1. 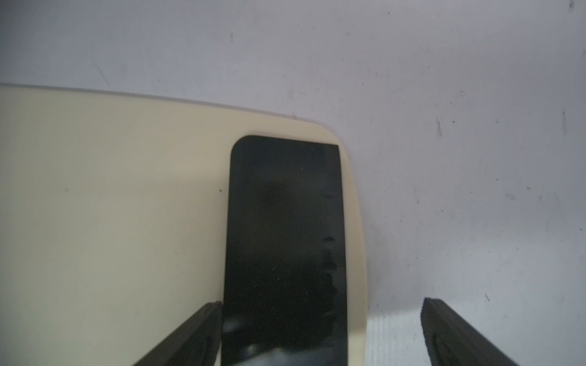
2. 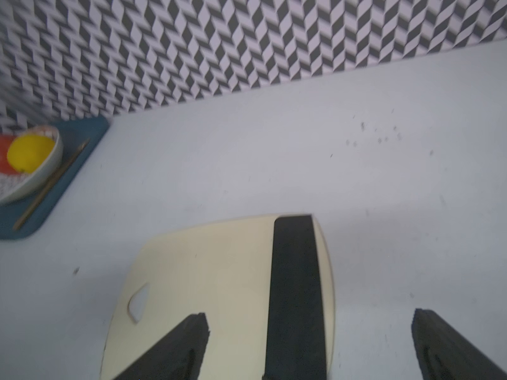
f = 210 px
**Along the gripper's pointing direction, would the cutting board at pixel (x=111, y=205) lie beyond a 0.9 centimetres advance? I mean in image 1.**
yes

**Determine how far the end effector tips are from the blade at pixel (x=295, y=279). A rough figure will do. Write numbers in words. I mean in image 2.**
seventeen centimetres

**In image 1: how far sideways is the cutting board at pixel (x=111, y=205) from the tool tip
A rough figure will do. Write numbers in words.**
left by nine centimetres

